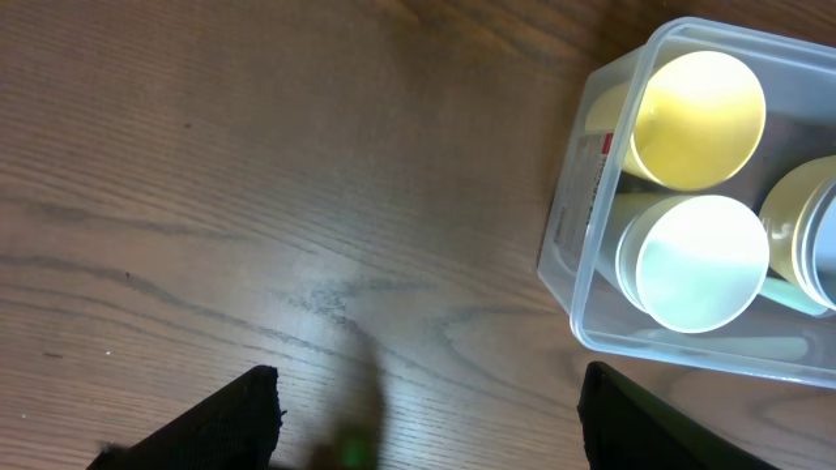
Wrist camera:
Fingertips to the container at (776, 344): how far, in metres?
0.421 metres

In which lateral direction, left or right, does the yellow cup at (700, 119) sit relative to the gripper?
right

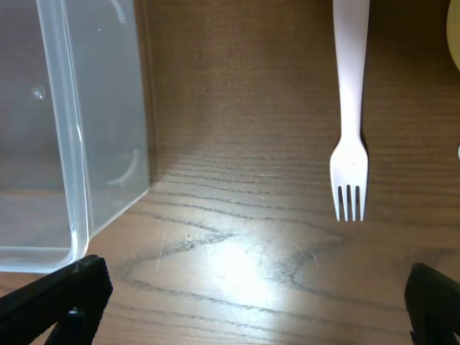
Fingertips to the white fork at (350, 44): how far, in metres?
0.165 metres

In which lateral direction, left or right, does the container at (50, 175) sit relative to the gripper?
left

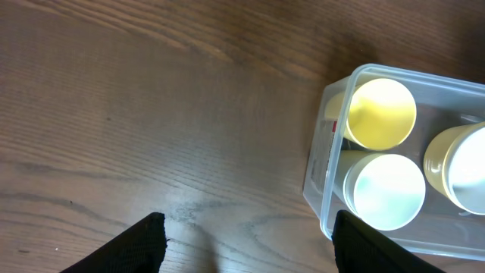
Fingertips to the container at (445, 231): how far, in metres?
0.435 metres

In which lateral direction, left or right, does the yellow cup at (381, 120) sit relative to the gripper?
right

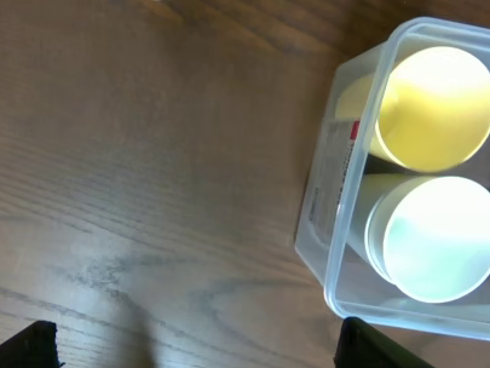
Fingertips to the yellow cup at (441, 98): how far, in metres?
0.269 metres

